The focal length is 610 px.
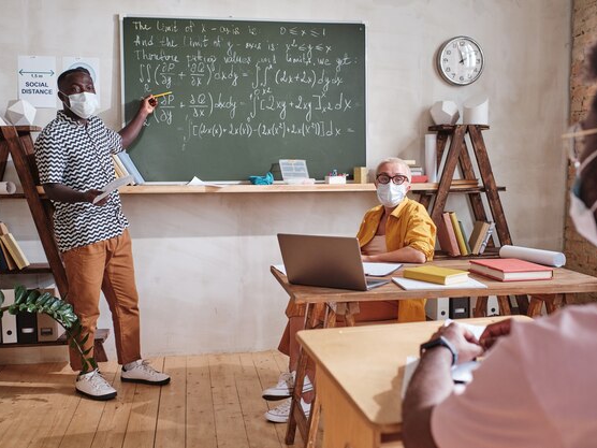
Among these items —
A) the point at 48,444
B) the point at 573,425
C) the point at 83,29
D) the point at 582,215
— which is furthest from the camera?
the point at 83,29

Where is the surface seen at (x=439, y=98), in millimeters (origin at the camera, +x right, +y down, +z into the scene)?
(929, -827, 4027)

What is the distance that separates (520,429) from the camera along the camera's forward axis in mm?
763

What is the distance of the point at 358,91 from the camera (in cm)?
391

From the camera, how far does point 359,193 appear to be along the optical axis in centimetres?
399

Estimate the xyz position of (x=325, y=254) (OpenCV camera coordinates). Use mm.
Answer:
(96, 105, 2141)

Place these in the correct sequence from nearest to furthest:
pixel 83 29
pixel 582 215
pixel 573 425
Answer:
pixel 573 425, pixel 582 215, pixel 83 29

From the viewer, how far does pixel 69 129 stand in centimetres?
312

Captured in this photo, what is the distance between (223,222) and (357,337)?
8.02 feet

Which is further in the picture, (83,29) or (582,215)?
(83,29)

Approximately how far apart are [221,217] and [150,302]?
2.26ft

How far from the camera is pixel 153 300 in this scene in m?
3.82

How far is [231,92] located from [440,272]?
6.64 feet

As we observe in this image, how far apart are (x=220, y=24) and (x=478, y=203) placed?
202 cm

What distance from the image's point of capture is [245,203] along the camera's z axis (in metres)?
3.87

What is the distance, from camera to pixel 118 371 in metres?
3.55

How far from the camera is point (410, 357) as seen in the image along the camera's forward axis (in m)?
1.35

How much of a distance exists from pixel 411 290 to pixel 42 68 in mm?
2639

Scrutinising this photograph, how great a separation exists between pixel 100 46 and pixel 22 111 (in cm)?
60

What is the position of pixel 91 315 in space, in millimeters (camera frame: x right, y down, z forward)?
(-1094, 483, 3231)

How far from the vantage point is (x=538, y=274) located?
2.32 meters

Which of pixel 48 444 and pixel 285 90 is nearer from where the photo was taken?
pixel 48 444

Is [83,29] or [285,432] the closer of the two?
[285,432]
